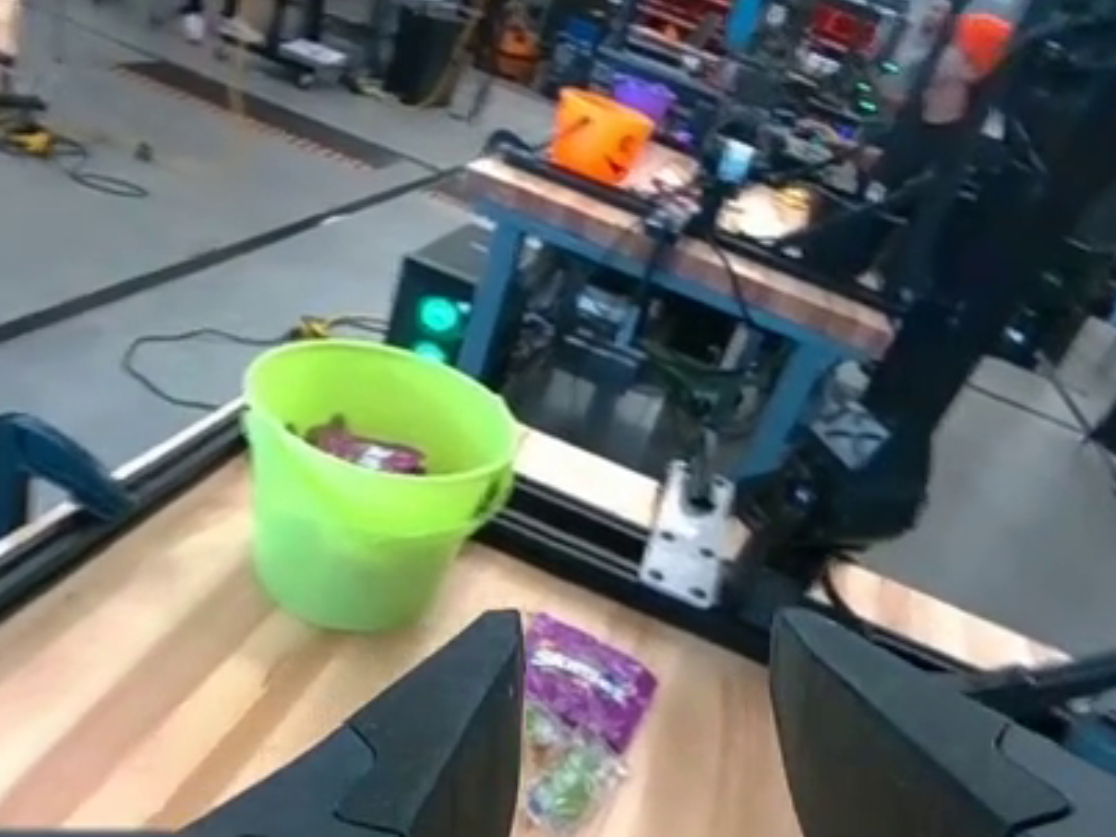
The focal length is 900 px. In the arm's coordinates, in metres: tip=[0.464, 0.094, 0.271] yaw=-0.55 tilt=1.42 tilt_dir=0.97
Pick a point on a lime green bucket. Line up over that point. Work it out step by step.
Lime green bucket: pixel (364, 530)
Where the gripper would land: below the image
Gap right in the image ≈ -0.065 m
Gap up in the image ≈ 0.291 m
Image right, in the arm's axes = (cos(yaw), sin(yaw)) = (cos(-0.55), sin(-0.55)) = (0.853, -0.523)
Image up, in the arm's axes = (-sin(yaw), cos(yaw)) = (0.523, 0.853)
Move = gap right * image right + gap up * image up = -0.065 * (0.853, -0.523) + 0.291 * (0.523, 0.853) = (0.097, 0.282) m
Target = tip + move = (0.464, 0.094) + (0.097, 0.282) = (0.561, 0.376) m
Length of the move = sqrt(0.097^2 + 0.282^2) = 0.298 m
Lined up to begin with (within 0.02 m)? 0.298 >= 0.02, so no
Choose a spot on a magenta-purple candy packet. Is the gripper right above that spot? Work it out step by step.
Magenta-purple candy packet: pixel (591, 685)
Where the gripper would land: below the image
Gap right in the image ≈ 0.077 m
Gap up in the image ≈ 0.315 m
Image right, in the arm's axes = (cos(yaw), sin(yaw)) = (cos(-0.55), sin(-0.55)) = (0.853, -0.523)
Image up, in the arm's axes = (-sin(yaw), cos(yaw)) = (0.523, 0.853)
Move = gap right * image right + gap up * image up = 0.077 * (0.853, -0.523) + 0.315 * (0.523, 0.853) = (0.230, 0.228) m
Target = tip + move = (0.464, 0.094) + (0.230, 0.228) = (0.694, 0.322) m
Length of the move = sqrt(0.230^2 + 0.228^2) = 0.324 m
Lined up (within 0.02 m)? 0.324 >= 0.02, so no
